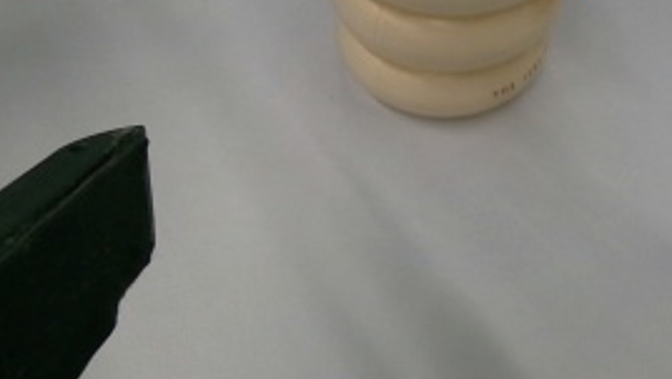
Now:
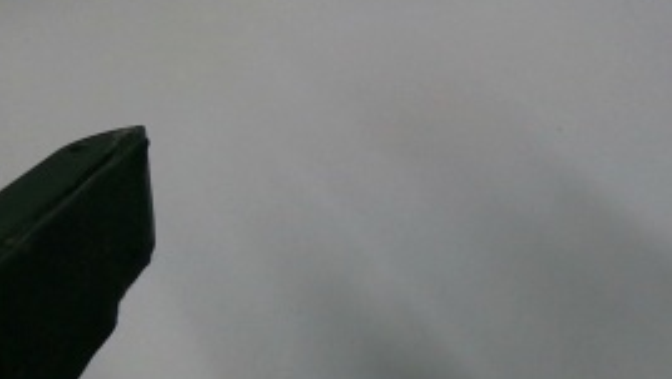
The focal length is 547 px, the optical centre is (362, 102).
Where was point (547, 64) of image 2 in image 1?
[645, 360]
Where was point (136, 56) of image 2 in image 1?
[196, 289]
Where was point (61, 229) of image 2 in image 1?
on the gripper
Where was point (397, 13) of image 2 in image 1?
[477, 261]
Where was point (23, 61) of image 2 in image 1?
hidden
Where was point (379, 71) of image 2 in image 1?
[456, 348]
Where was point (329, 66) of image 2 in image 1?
[402, 334]
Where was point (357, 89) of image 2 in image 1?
[431, 372]
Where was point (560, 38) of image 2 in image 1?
[660, 322]
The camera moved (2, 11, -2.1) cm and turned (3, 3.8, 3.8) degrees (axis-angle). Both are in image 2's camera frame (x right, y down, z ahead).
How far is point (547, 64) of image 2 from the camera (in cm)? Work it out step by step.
Same point in image 1: (645, 360)
Lens distortion: small
Corrected for the turn = (645, 360) rotated by (-3, -3.8, -3.8) degrees = (624, 369)
Disparity in y = 369 - 64 = 305 px
Pixels from centre = 369 - 102 = 267 px
Depth = (focal length × move down - pixels from centre × move ahead) / disparity = (547 × 11 - 267 × (-2.1)) / 305 = (6017 - (-560.7)) / 305 = 6577.7 / 305 = 21.6 cm
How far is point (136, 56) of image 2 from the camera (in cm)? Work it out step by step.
Same point in image 1: (196, 289)
Lens distortion: small
Corrected for the turn = (196, 289) rotated by (-3, -3.8, -3.8) degrees = (166, 339)
Disparity in y = 339 - 56 = 283 px
Pixels from centre = 339 - 102 = 237 px
Depth = (focal length × move down - pixels from centre × move ahead) / disparity = (547 × 11 - 237 × (-2.1)) / 283 = (6017 - (-497.7)) / 283 = 6514.7 / 283 = 23.0 cm
